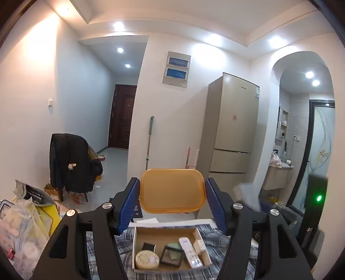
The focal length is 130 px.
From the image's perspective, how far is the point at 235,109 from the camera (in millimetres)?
1252

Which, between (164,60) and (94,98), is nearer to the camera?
(164,60)

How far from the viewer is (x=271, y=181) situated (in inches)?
62.99

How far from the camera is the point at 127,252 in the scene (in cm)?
31.7

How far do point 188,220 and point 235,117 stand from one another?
1.339 m

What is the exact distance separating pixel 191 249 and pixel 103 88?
150.82 inches

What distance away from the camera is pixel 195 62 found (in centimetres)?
158.2

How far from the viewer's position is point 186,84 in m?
1.631

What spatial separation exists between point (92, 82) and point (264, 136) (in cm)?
342.6

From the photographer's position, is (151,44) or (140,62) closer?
(151,44)

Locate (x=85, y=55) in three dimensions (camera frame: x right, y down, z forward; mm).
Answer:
(-1664, -1728, 1658)

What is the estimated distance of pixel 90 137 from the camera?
2828mm

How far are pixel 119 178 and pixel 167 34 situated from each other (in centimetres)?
259.6

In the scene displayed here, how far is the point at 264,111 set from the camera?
1461 millimetres

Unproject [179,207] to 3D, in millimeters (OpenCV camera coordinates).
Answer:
(6, 54, 107)

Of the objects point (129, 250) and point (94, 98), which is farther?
point (94, 98)

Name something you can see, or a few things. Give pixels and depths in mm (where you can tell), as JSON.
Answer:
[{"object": "white remote", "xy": [191, 252], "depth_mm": 341}, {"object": "plaid cloth", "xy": [218, 234], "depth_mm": 434}, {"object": "small white block", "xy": [199, 245], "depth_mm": 350}, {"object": "cardboard tray", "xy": [166, 233], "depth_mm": 429}, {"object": "round tin", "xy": [147, 260]}, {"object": "lid", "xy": [172, 190], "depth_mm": 112}]

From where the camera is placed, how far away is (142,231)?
16.23 inches
